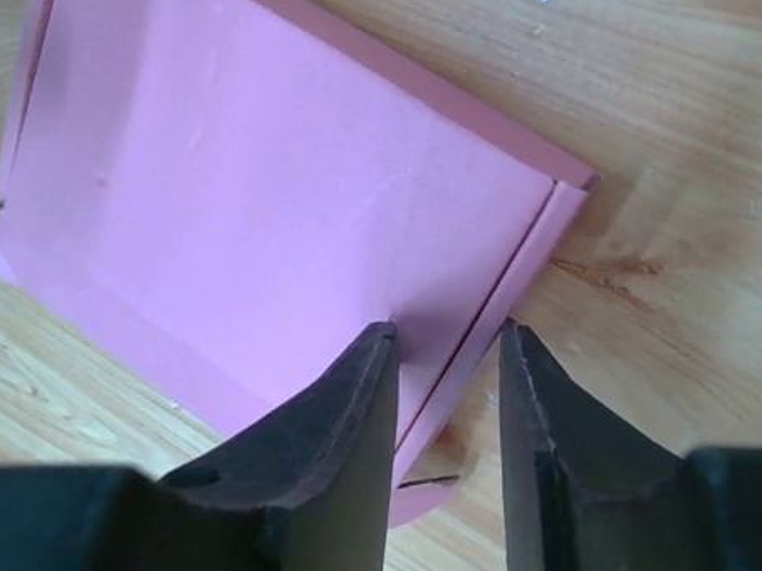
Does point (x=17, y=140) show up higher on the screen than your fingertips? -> Yes
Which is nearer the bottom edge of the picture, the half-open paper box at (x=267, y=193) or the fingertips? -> The fingertips
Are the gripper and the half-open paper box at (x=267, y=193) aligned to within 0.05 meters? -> Yes
